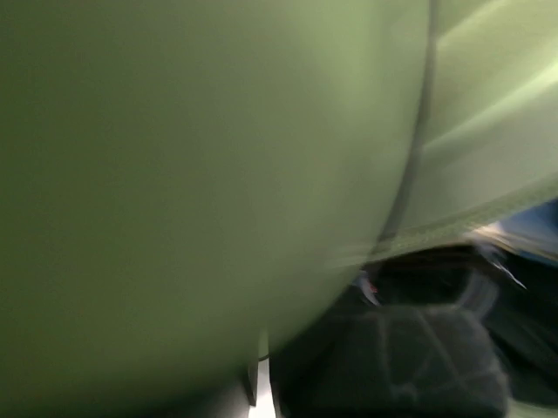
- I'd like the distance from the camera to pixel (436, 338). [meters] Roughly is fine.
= 0.03
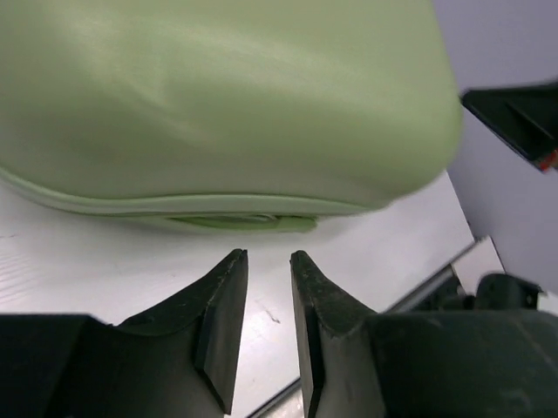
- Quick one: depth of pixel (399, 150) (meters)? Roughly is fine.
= 0.24
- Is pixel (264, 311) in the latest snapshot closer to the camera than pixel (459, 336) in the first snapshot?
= no
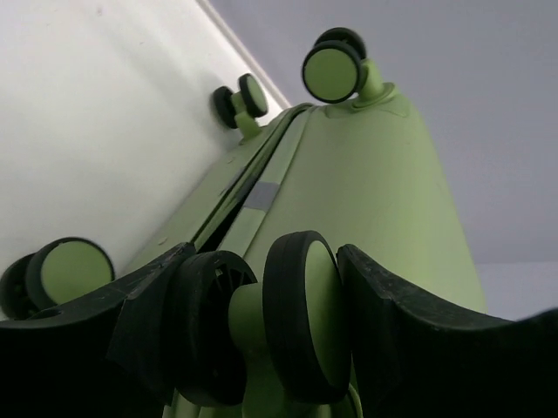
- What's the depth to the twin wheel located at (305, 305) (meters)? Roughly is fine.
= 0.10
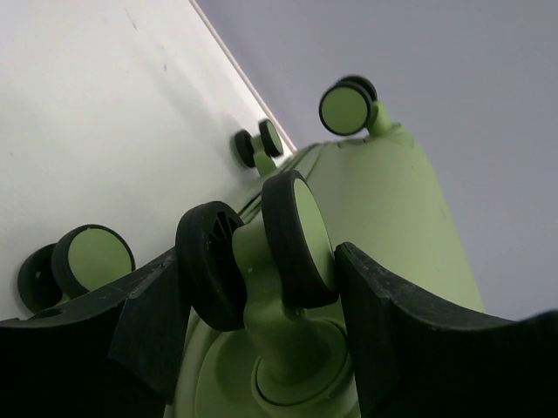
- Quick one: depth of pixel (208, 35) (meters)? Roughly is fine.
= 0.51
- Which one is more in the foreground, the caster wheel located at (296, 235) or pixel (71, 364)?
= pixel (71, 364)
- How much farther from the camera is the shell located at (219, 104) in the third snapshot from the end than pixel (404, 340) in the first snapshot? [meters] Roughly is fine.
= 0.14
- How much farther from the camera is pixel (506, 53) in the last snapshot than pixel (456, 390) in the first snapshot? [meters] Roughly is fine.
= 0.43
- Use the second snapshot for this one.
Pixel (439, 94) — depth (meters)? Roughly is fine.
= 0.26
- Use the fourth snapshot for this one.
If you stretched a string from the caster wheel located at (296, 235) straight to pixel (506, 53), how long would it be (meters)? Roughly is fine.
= 0.52
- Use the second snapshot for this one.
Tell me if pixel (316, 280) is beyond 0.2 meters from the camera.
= no
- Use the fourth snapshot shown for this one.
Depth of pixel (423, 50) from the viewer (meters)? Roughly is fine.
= 0.48
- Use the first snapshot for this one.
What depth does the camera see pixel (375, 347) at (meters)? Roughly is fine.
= 0.03
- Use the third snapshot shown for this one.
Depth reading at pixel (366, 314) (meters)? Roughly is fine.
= 0.10
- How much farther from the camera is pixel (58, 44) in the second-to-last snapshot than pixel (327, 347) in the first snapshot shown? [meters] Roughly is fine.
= 0.25
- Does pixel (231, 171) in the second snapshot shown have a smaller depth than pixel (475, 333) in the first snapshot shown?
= no
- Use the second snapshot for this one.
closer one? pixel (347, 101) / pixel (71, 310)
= pixel (347, 101)
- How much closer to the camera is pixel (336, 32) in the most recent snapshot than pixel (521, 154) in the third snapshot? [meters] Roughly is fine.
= 0.10
